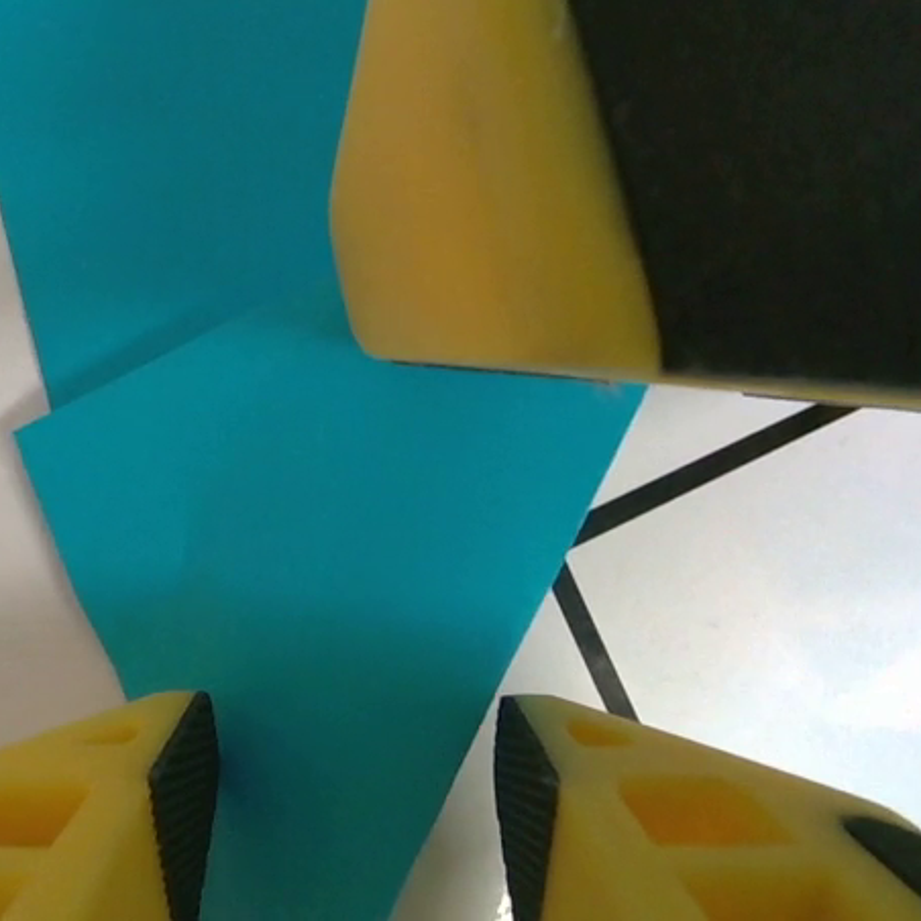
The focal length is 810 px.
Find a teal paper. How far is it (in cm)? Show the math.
Location: (310, 532)
Edges: (27, 465), (494, 689)
Apparent size = √((494 − 27)² + (689 − 465)²) = 518 px
Actual size ≈ 7.0 cm
Depth = focal length × actual size ÷ apparent size = 810 × 7.0 ÷ 518 = 10.9 cm
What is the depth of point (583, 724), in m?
0.081
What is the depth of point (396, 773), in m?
0.107
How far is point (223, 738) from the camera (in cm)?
10.4
